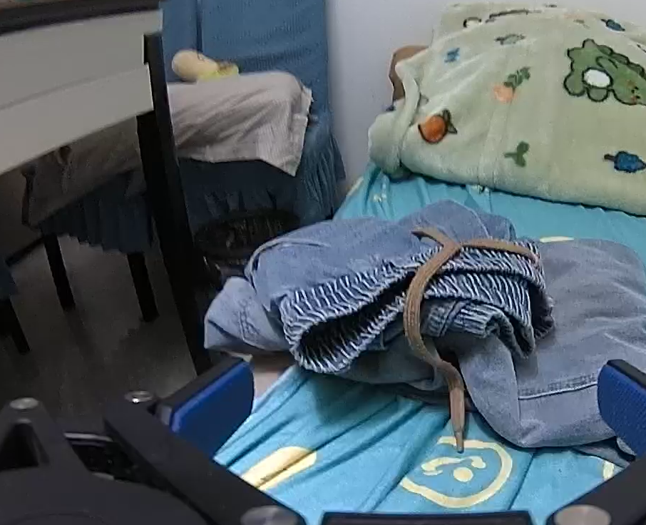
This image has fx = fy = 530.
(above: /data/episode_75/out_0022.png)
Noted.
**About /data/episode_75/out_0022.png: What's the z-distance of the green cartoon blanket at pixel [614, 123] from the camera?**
69.8 centimetres

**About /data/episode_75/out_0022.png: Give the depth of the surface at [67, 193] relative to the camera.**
106.9 centimetres

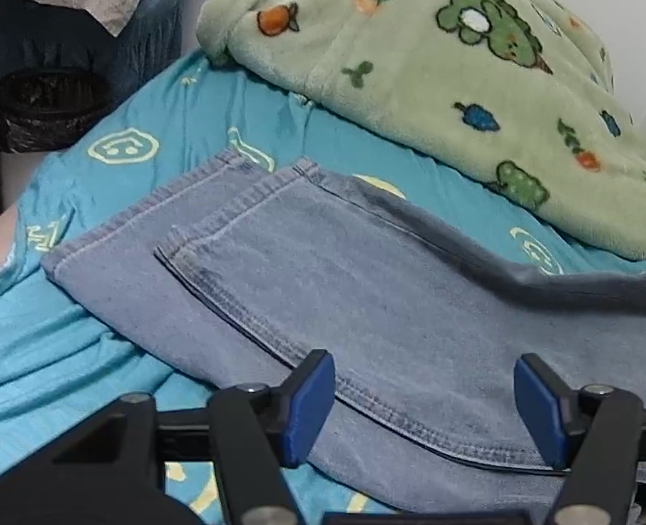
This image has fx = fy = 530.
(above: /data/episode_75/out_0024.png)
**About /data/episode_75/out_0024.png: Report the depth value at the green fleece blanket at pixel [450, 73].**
65.2 centimetres

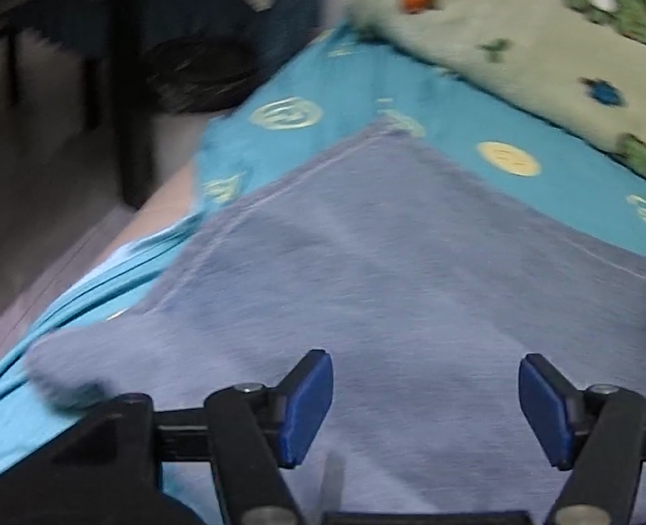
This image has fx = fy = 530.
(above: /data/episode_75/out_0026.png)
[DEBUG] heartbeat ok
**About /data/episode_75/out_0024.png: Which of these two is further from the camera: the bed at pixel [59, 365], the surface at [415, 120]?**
the surface at [415, 120]

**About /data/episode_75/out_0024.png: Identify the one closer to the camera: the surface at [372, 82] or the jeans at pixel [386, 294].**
the jeans at pixel [386, 294]

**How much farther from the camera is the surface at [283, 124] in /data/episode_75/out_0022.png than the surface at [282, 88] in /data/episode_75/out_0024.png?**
32.4 centimetres

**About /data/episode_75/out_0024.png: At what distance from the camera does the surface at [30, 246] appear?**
33.1 centimetres

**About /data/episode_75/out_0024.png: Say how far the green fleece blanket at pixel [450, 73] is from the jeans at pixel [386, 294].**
39.6 centimetres

